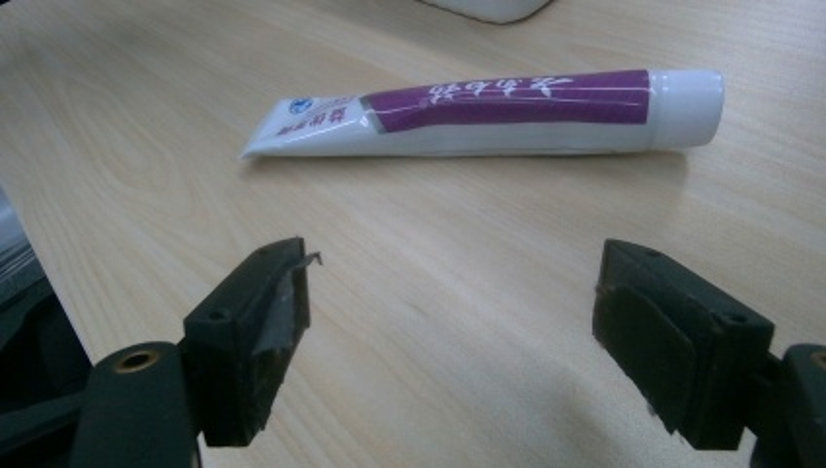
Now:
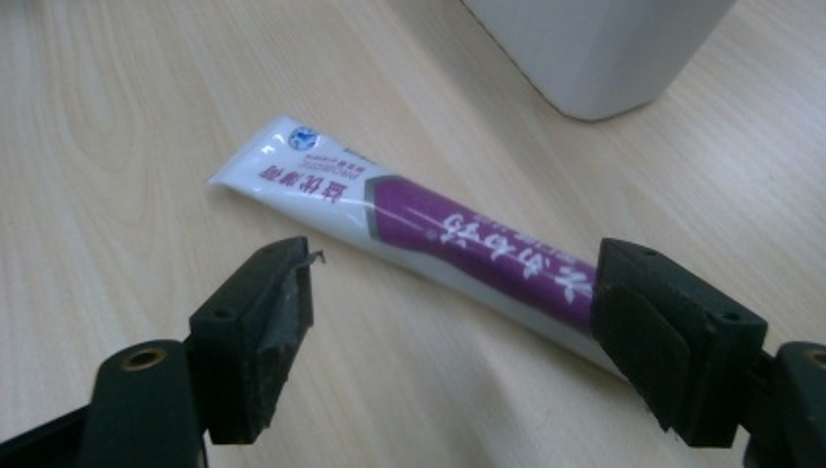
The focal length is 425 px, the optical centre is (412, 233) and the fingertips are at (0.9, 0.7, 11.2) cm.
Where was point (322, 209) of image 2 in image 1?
[333, 132]
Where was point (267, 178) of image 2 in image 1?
[283, 133]
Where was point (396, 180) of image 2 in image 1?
[382, 92]
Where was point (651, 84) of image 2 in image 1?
out of view
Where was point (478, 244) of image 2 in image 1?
[461, 92]
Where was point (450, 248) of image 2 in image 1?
[443, 106]
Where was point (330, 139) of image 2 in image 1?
[321, 98]
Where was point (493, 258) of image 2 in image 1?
[477, 94]
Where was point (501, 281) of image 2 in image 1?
[491, 112]
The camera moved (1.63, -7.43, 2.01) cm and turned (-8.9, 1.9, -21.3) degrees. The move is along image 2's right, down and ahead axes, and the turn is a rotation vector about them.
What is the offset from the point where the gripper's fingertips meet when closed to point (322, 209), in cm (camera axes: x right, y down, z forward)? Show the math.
In image 1: (333, 132)
Lens distortion: small
Corrected for the turn = (333, 132) rotated by (8.9, -1.9, 21.3) degrees = (371, 33)
Shift in y = 33 - 209 = -176 px
Pixels from centre = 33 - 233 = -200 px
Depth = (focal length * move down - pixels from centre * move ahead) / shift = (425 * (-7.43) - (-200) * 2.01) / (-176) = (-3157.75 - (-402)) / (-176) = -2755.75 / (-176) = 15.7 cm
Right of the camera = (x - centre x) * depth / focal length = (322 - 412) * 15.7 / 425 = -3.3 cm
Down from the camera = (y - centre y) * depth / focal length = (209 - 233) * 15.7 / 425 = -0.9 cm
From the fingertips = (right, down, depth) - fingertips = (-3.3, -0.9, 15.7) - (0.9, 0.7, 11.2) = (-4.2, -1.6, 4.5) cm
Would closing now pinch that exact spot? no
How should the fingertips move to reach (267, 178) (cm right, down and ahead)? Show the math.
In image 1: (283, 133)
Lens distortion: small
Corrected for the turn = (283, 133) rotated by (8.9, -1.9, 21.3) degrees = (321, 14)
Shift in y = 14 - 178 = -164 px
Pixels from centre = 14 - 233 = -219 px
Depth = (focal length * move down - pixels from centre * move ahead) / shift = (425 * (-7.43) - (-219) * 2.01) / (-164) = (-3157.75 - (-440.19)) / (-164) = -2717.56 / (-164) = 16.6 cm
Right of the camera = (x - centre x) * depth / focal length = (267 - 412) * 16.6 / 425 = -5.7 cm
Down from the camera = (y - centre y) * depth / focal length = (178 - 233) * 16.6 / 425 = -2.1 cm
From the fingertips = (right, down, depth) - fingertips = (-5.7, -2.1, 16.6) - (0.9, 0.7, 11.2) = (-6.6, -2.8, 5.4) cm
Would closing now pinch that exact spot? no
